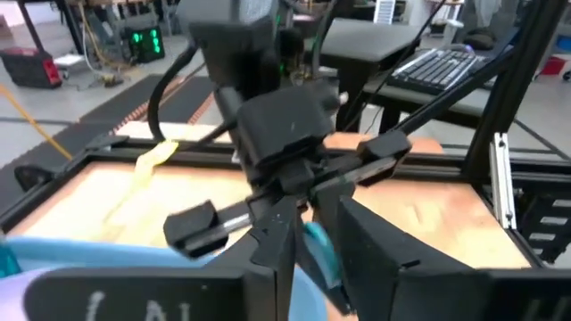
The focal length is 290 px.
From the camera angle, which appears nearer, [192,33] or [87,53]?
[192,33]

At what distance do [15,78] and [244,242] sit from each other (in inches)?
174.13

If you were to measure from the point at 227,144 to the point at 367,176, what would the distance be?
0.423 m

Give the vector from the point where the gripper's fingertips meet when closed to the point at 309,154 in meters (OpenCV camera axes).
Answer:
(0.005, -0.025, 0.091)

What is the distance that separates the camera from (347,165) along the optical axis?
8.48 inches

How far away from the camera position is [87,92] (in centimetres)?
317.7

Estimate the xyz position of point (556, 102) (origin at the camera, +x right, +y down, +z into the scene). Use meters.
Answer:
(2.987, -0.671, 3.181)

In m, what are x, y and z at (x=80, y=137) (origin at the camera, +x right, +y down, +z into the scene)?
(-1.676, -0.206, 2.315)

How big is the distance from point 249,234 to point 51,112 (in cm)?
350.2

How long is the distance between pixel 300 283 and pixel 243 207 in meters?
0.167

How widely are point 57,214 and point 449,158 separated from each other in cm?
68.7

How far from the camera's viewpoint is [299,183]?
0.201 metres

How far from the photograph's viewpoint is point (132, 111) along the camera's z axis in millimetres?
2738

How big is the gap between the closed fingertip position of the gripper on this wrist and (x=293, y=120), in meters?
0.076

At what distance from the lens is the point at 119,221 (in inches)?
17.07

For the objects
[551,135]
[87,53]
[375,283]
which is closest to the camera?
[375,283]

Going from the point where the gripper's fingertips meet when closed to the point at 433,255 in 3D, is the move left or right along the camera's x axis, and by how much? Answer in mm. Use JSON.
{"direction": "right", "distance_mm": 21}

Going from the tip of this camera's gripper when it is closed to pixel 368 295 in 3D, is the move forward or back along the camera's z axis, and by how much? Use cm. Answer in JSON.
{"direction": "back", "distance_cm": 3.5}

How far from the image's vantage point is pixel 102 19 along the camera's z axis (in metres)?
3.943

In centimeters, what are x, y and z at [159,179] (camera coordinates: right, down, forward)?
(-23.3, 3.0, 52.2)

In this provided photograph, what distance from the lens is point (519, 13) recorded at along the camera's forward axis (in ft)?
1.279

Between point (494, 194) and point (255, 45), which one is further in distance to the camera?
point (494, 194)

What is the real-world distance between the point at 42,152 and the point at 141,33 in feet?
8.575

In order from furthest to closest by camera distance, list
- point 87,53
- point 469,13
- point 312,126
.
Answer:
point 87,53 → point 469,13 → point 312,126

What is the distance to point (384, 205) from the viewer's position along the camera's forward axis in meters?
0.475

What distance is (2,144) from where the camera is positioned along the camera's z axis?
2.210 meters

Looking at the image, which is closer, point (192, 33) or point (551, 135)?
point (192, 33)
